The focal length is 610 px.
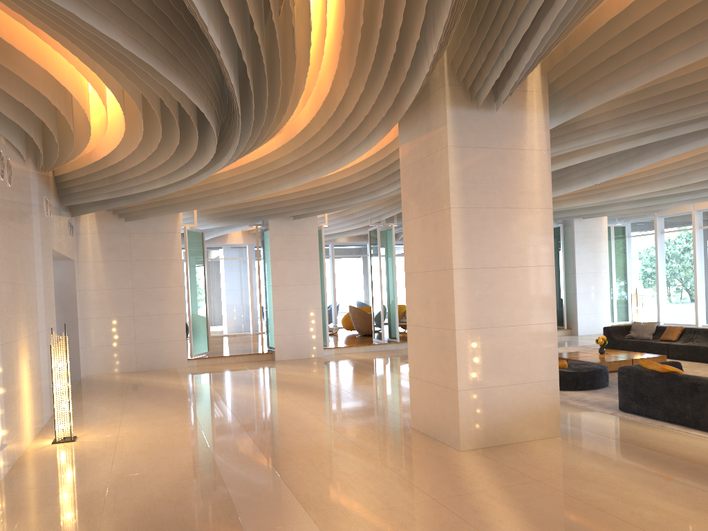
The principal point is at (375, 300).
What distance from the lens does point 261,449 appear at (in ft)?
22.1

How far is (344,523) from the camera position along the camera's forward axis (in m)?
4.50

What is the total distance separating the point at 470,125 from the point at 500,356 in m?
2.42

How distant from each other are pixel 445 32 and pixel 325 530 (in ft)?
12.6

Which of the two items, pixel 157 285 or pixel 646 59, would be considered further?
pixel 157 285

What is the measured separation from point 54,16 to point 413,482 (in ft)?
15.2

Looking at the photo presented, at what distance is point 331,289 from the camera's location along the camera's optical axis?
78.0 ft

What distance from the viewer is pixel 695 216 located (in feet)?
56.8

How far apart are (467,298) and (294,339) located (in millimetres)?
9649

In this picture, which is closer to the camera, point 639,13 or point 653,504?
point 653,504

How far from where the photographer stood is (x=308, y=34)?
5910 mm

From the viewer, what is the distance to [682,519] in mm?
4307

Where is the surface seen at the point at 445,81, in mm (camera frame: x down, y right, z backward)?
(-2221, 714, -6218)

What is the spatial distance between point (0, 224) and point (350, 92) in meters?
4.06

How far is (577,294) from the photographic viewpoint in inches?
728

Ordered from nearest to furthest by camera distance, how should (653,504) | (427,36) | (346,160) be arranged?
(653,504)
(427,36)
(346,160)

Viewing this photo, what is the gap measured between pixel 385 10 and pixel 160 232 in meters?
10.5

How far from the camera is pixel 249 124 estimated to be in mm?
7203

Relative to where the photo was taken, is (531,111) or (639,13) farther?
(531,111)

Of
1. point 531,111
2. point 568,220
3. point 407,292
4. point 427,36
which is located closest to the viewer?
point 427,36

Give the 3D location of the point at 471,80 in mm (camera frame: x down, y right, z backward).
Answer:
(-2146, 935, -5972)

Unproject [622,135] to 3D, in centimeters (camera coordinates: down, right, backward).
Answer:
(-212, 316, -784)

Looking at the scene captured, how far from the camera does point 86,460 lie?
659 cm
